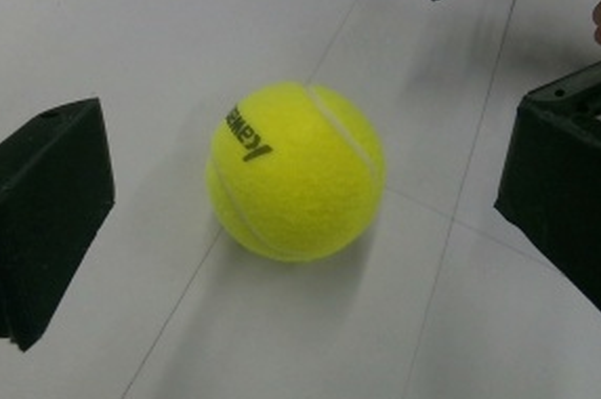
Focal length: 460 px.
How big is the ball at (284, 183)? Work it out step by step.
True size: about 6.3 cm
Opposite edges: (232, 236), (358, 110)
Size in the image = sqrt((358 - 232)^2 + (236 - 110)^2) = 178 px
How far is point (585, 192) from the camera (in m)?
0.076
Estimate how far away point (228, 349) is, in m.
0.169
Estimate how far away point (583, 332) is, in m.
0.196
